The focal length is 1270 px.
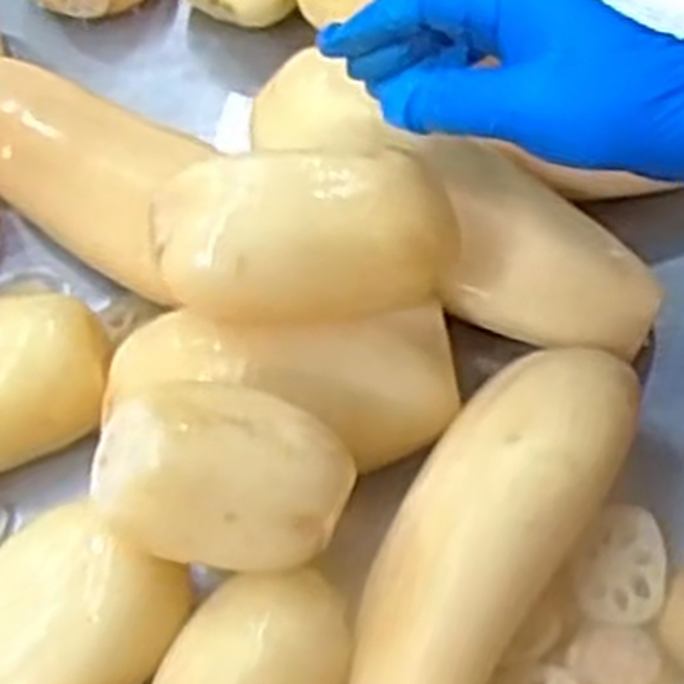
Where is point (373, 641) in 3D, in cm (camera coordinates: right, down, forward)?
(1.2, 10.9, 46.3)

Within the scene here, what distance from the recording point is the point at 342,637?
47.3 centimetres

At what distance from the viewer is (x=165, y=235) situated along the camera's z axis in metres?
0.50

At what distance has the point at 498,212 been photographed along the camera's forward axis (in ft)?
1.73

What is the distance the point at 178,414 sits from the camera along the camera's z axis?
1.488 ft

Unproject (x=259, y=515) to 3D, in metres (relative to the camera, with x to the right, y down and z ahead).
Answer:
(-0.028, 0.060, 0.449)

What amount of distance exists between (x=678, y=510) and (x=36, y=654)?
259 mm

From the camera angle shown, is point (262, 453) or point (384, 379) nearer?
point (262, 453)

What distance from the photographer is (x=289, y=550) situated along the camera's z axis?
45.6cm

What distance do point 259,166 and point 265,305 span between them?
0.175 ft

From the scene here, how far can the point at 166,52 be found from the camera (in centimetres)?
64.5

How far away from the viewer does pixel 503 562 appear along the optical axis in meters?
0.46

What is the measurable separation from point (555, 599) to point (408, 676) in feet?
0.26

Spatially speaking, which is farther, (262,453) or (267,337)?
(267,337)

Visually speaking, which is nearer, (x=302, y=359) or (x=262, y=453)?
(x=262, y=453)

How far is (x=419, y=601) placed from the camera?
459mm

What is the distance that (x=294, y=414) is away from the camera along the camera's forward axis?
45.7cm

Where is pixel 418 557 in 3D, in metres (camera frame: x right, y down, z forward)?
(0.028, 0.079, 0.465)

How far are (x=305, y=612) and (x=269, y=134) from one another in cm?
22.4

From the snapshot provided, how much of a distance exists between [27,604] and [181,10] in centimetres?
31.3

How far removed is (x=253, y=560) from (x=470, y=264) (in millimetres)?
154
